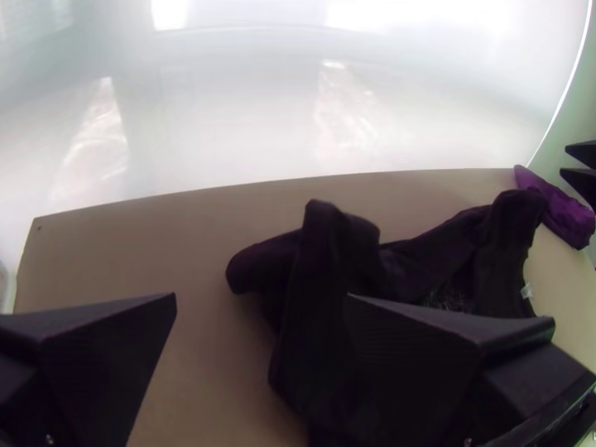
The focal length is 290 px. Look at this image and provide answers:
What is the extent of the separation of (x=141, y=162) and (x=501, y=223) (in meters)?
0.651

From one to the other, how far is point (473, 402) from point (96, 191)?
24.19 inches

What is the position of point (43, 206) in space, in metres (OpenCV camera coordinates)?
(-0.542, -0.041, 0.433)

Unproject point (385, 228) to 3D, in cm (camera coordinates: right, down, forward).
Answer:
(12.7, 0.7, 40.2)

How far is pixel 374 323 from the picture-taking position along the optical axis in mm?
85

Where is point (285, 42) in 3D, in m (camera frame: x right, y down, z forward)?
(-0.009, -0.282, 0.382)

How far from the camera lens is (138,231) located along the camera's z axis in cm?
34.0

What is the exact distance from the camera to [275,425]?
22.2cm

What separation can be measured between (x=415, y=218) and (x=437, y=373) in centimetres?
40.5

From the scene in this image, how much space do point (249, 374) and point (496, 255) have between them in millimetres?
399

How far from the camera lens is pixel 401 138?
600 mm

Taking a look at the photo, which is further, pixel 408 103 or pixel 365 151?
pixel 365 151

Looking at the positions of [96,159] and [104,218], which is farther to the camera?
[96,159]

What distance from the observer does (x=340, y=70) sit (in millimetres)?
443

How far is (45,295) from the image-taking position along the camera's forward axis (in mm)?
250

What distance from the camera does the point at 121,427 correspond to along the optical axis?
0.056 meters

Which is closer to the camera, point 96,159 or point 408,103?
point 96,159

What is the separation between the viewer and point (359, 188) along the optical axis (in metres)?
0.450

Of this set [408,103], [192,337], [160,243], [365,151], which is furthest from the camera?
[365,151]

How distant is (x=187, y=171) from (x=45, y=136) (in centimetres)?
29.1

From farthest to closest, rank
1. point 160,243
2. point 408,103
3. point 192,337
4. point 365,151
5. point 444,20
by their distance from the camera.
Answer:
point 365,151 → point 408,103 → point 444,20 → point 160,243 → point 192,337

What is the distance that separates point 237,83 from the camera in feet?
1.351

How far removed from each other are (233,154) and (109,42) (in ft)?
0.995
